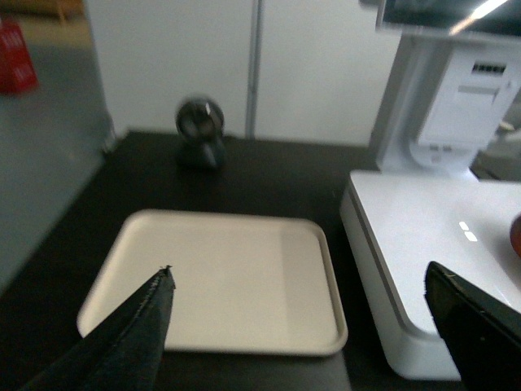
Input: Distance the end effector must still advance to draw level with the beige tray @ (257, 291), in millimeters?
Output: 230 millimeters
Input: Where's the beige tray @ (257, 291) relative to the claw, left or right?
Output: left
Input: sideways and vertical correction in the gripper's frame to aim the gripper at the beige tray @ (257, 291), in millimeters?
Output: left by 22 millimeters, down by 243 millimeters
